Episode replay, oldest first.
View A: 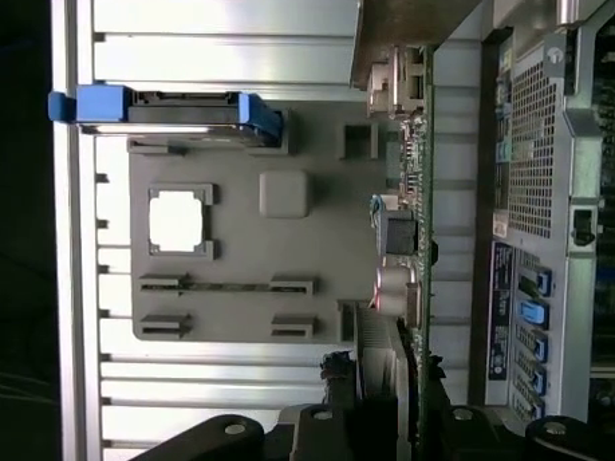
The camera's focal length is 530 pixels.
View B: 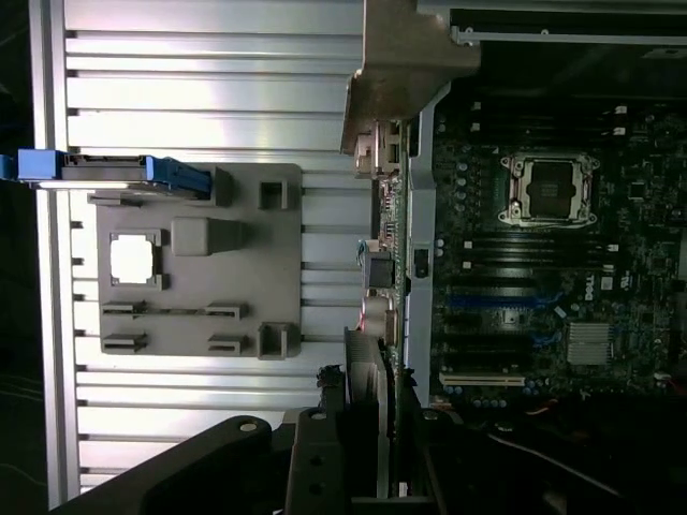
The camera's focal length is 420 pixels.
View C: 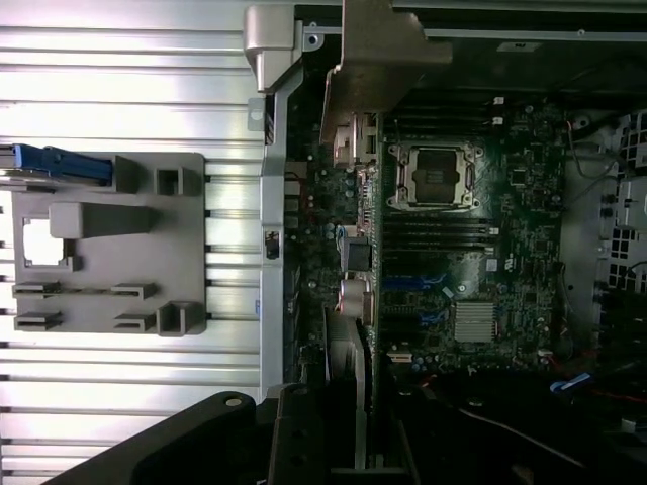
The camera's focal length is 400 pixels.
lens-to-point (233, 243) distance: 457 mm
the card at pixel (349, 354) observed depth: 132 mm
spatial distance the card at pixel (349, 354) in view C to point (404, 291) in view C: 321 mm
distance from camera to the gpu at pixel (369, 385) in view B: 131 mm
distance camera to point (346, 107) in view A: 442 mm
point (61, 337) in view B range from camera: 468 mm
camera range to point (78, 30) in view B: 443 mm
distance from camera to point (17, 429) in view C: 480 mm
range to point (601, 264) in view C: 451 mm
